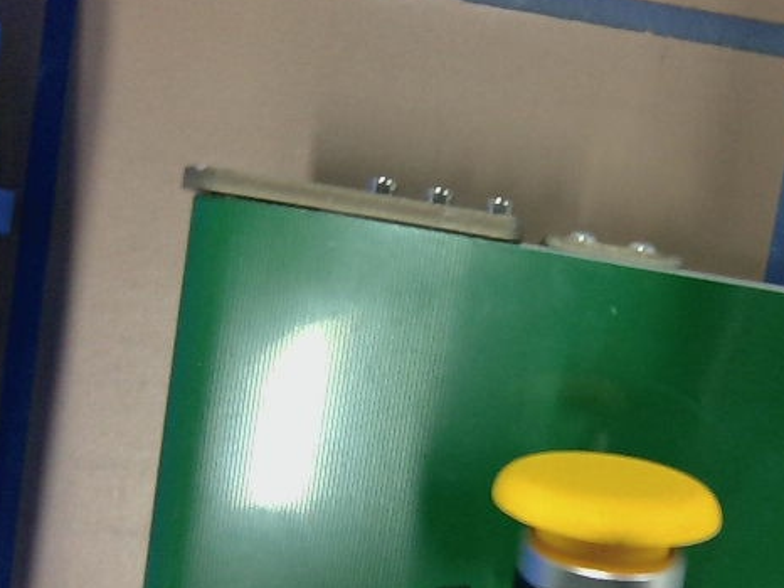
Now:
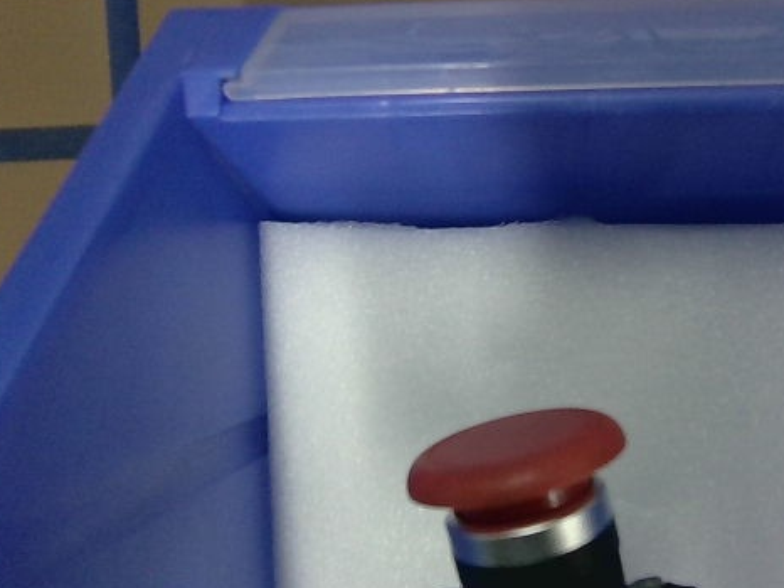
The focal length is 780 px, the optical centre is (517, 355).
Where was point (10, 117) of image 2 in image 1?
out of view
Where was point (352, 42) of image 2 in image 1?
out of view
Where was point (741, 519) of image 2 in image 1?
out of view
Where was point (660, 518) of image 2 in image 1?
out of view
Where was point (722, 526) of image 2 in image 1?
out of view
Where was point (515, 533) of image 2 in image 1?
moved
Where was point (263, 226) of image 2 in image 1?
out of view
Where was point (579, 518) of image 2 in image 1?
moved
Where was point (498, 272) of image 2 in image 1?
out of view
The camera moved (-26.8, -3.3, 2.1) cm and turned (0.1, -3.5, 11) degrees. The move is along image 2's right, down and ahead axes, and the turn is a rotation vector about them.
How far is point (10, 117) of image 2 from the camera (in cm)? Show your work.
Match in image 1: out of view, so can't triangulate
Depth by eye: about 23.9 cm
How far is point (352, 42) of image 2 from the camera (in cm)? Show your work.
Match in image 1: out of view, so can't triangulate
Depth by eye: about 17.5 cm
